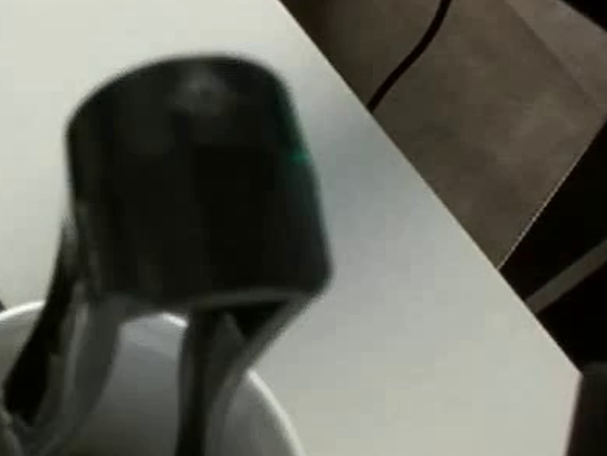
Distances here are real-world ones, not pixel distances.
As the crow flies, the spot at pixel (497,100) to the spot at pixel (601,185) is 10.3 in.
As the crow flies, the spot at pixel (118,92) to the spot at pixel (140,239) is 0.6 in.
As the crow flies, the spot at pixel (373,27) to the spot at pixel (211,227) is 58.3 in.
The image puts the spot at pixel (373,27) at a depth of 61.3 in.
